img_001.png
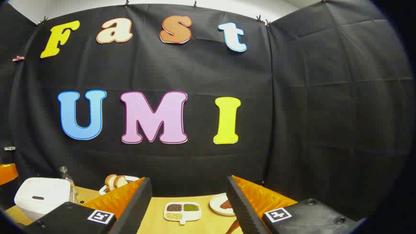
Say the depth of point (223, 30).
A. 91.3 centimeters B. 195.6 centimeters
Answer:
A. 91.3 centimeters
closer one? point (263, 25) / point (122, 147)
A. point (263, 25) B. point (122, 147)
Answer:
B. point (122, 147)
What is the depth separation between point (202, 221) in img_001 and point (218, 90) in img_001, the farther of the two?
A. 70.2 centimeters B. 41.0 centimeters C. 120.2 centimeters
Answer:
B. 41.0 centimeters
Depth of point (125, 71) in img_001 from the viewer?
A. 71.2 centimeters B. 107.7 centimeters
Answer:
A. 71.2 centimeters
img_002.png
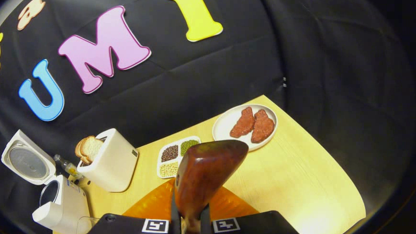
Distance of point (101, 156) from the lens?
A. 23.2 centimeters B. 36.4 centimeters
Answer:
B. 36.4 centimeters
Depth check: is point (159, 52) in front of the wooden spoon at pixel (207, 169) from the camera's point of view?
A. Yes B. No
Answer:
B. No
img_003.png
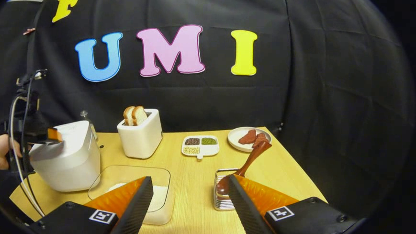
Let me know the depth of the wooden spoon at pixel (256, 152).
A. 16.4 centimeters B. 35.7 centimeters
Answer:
B. 35.7 centimeters
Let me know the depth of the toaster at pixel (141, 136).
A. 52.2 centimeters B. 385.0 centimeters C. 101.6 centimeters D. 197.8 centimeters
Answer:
A. 52.2 centimeters
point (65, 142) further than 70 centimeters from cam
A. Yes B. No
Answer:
B. No
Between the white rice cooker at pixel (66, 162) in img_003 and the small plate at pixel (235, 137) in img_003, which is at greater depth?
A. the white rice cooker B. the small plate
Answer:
B. the small plate
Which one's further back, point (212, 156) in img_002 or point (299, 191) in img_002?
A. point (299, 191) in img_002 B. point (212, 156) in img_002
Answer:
A. point (299, 191) in img_002
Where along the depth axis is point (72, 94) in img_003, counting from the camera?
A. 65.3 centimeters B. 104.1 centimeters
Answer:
A. 65.3 centimeters
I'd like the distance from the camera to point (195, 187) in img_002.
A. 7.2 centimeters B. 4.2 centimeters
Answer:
A. 7.2 centimeters
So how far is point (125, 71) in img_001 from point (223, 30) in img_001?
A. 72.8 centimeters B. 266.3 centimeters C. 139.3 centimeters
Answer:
A. 72.8 centimeters
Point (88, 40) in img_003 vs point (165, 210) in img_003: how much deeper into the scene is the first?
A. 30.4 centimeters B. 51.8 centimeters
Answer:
A. 30.4 centimeters
